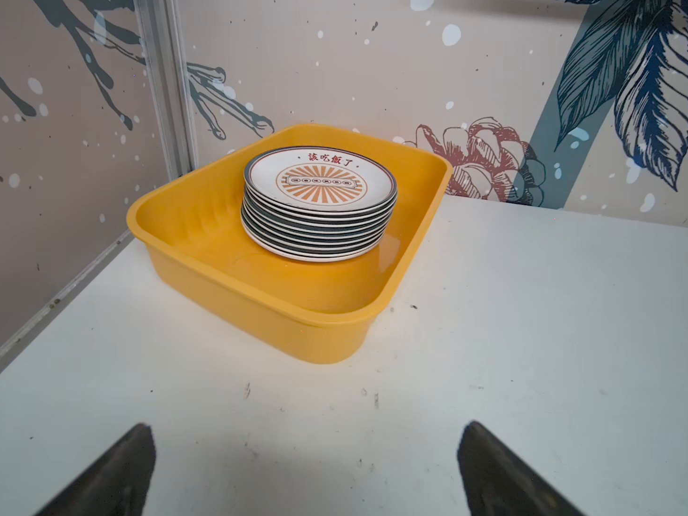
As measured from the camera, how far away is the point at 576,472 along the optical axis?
0.234m

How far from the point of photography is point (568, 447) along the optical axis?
9.72 inches

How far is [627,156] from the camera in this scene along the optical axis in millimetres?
519

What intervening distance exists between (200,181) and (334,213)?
157 millimetres

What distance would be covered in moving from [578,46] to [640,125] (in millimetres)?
147

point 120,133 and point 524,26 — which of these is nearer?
point 120,133

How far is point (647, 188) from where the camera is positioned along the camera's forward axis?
0.540 meters

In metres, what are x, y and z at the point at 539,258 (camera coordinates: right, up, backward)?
(0.240, 0.000, -0.430)

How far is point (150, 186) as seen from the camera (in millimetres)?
470

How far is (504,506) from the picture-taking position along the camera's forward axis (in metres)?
0.082

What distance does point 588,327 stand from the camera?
345 mm

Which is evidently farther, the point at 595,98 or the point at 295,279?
the point at 595,98

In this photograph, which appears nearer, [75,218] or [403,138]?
[75,218]

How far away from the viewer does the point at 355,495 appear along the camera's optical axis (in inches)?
7.78

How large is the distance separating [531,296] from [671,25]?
0.366m

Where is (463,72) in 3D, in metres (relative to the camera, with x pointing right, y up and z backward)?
(0.163, 0.242, -0.465)

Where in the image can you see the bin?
[246, 294]

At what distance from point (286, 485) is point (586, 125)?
0.574 meters
